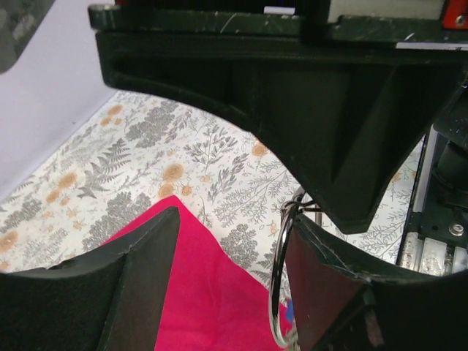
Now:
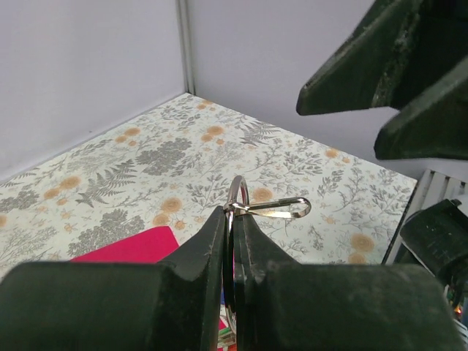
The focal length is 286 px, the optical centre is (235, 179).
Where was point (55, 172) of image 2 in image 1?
[51, 174]
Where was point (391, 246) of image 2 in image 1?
[425, 146]
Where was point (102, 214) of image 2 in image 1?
[106, 202]
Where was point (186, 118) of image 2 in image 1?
hidden
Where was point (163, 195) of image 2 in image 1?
[162, 165]
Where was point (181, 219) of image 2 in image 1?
[187, 184]
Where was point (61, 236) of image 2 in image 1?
[73, 235]
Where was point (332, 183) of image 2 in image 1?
hidden
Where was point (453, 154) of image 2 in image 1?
moved
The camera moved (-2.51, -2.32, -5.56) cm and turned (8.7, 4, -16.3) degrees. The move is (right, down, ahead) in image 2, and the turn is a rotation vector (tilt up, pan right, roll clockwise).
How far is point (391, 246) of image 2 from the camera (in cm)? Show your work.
Same point in image 1: (425, 146)
Lens distortion: small
Corrected for the turn = (425, 146) rotated by (-8.7, -4, 16.3) degrees = (395, 239)
Disparity in y = 239 - 246 = -7 px, too small to triangulate
Estimated depth ≈ 49.0 cm
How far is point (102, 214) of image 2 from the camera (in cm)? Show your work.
Same point in image 1: (106, 202)
Lens distortion: small
Corrected for the turn = (106, 202) rotated by (-8.7, -4, 16.3) degrees = (72, 205)
Disparity in x = 72 - 102 = -30 px
Pixels from centre = 72 - 235 = -163 px
Depth = (focal length * move right - pixels from centre * move ahead) / disparity = (286 * (-2.51) - (-163) * (-5.56)) / (-30) = (-717.86 - 906.28) / (-30) = -1624.14 / (-30) = 54.1 cm
